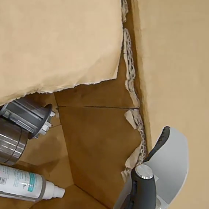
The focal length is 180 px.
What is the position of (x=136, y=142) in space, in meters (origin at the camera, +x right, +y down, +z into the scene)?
(0.028, 0.038, 0.178)

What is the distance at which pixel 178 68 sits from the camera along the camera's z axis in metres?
0.176

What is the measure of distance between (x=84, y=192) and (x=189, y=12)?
266mm

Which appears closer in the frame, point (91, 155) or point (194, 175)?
point (194, 175)

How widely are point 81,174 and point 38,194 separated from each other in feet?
0.240

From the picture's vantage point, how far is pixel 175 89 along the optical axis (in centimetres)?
17.7

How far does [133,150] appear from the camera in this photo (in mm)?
183

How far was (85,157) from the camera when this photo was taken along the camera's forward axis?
0.248m

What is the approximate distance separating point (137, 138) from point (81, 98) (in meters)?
0.090

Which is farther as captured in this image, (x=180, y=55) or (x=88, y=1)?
(x=180, y=55)

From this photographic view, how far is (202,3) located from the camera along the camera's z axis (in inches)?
7.28

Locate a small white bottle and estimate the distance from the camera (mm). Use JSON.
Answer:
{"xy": [14, 184], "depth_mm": 195}

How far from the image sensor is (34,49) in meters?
0.108

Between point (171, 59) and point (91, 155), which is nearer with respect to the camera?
point (171, 59)

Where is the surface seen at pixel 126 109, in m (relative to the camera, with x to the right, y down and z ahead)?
(0.018, 0.006, 0.178)

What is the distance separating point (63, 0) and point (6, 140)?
0.153 metres

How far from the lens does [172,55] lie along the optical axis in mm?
173

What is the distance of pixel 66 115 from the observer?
0.261 meters
